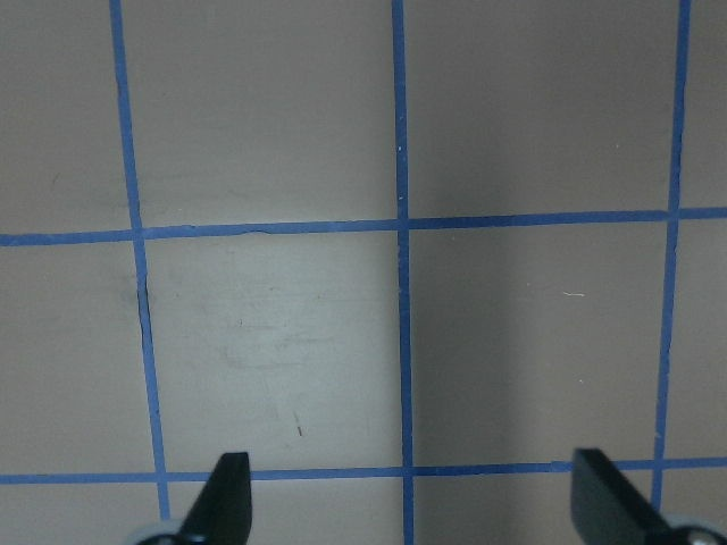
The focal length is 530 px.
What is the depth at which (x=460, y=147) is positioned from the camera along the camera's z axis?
46.1 centimetres

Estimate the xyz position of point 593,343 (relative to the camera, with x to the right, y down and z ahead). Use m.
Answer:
(0.208, 0.067, 0.485)

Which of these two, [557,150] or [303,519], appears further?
[303,519]

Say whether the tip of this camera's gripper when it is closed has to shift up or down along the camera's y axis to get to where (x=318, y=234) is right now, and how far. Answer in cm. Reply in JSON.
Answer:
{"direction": "up", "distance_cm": 9.2}

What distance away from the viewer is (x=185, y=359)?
494 millimetres

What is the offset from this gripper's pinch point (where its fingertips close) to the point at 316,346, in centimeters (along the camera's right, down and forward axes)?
(-6.1, 1.2, 33.0)

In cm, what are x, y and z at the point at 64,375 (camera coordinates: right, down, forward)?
(-28.9, 9.9, 49.8)

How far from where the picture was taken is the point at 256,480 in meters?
0.511

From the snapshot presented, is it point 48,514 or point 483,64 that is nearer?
point 483,64

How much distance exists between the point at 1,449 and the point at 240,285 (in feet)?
0.954

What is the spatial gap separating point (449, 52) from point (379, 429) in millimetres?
347

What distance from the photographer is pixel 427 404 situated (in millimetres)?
497

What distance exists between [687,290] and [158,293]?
48.4 cm

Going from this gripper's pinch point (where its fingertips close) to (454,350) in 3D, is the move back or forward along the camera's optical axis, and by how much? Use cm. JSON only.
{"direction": "forward", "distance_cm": 32.8}

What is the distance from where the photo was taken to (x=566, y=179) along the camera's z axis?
0.463 m

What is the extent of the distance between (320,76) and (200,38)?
0.108 metres

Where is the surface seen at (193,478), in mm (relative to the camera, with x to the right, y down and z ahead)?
(-171, 202, 512)

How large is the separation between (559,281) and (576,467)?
358 mm

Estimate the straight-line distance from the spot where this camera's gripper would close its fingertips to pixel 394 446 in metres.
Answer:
0.361

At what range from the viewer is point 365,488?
0.511m

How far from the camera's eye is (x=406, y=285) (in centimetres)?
48.0

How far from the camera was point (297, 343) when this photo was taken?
0.490m

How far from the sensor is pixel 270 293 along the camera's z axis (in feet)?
1.584

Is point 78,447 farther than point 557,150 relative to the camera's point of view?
Yes

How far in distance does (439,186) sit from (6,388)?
0.452 metres
